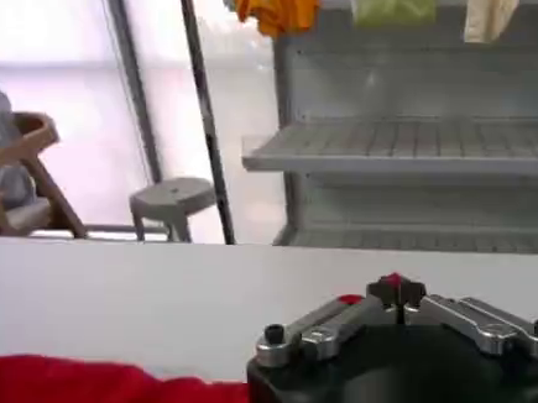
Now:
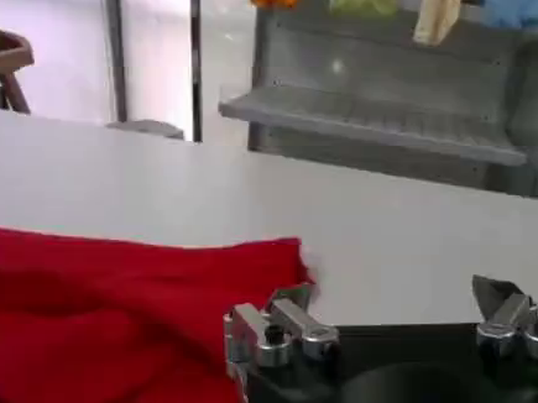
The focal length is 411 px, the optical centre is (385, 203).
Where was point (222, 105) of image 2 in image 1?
[245, 159]
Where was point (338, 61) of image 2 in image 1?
[373, 81]
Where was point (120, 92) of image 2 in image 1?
[150, 152]
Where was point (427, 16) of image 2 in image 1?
[477, 7]
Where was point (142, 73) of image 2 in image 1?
[168, 129]
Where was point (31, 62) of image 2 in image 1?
[55, 140]
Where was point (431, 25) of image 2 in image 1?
[483, 17]
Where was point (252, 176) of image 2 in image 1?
[273, 302]
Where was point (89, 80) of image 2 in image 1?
[119, 146]
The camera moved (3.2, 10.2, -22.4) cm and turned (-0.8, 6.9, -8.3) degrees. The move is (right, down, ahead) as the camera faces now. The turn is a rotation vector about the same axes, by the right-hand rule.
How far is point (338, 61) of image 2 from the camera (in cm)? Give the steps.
Match in image 1: (373, 81)
Lens distortion: small
Corrected for the turn = (373, 81) rotated by (0.8, -6.9, 8.3) degrees = (342, 70)
Parallax in y = 70 − 61 = 9 px, too small to triangulate
Depth ≈ 146.0 cm
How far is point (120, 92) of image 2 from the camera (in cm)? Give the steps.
Match in image 1: (150, 152)
Lens distortion: small
Corrected for the turn = (150, 152) rotated by (0.8, -6.9, 8.3) degrees = (90, 102)
Parallax in x = 90 − 120 = -30 px
Pixels from centre = 90 − 385 = -295 px
Depth = (focal length × move right − pixels from centre × move ahead) ÷ parallax = (411 × 3.2 − (-295) × (-22.4)) ÷ (-30) = (1315.2 − 6608) ÷ (-30) = -5292.8 ÷ (-30) = 176.4 cm
